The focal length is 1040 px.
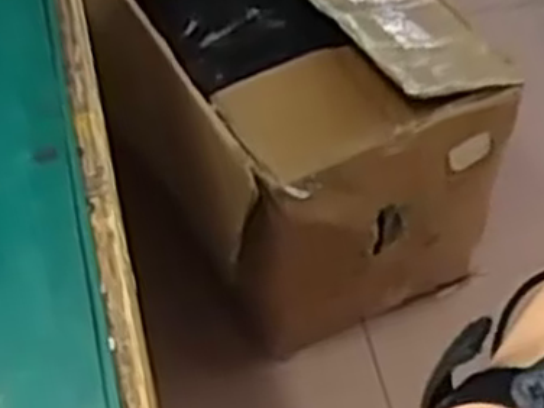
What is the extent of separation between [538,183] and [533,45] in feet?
0.779

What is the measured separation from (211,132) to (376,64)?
0.194 metres

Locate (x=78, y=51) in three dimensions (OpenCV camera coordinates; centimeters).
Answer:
(-9.3, -7.2, 49.7)

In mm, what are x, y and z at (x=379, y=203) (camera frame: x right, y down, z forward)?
(112, 1, 1122)

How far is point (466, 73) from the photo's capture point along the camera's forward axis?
1137mm

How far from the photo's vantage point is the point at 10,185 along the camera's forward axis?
44.1 cm

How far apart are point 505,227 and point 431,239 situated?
714mm

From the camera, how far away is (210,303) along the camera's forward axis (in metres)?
1.238

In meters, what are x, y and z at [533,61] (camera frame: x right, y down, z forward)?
(0.426, -0.231, 1.798)

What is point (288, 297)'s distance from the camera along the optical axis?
3.853ft

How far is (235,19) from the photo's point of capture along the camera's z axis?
1.442 m

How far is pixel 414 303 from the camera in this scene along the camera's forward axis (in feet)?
4.316

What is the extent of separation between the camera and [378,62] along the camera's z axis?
1140mm

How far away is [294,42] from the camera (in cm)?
147.5

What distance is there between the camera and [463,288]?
1.337 m
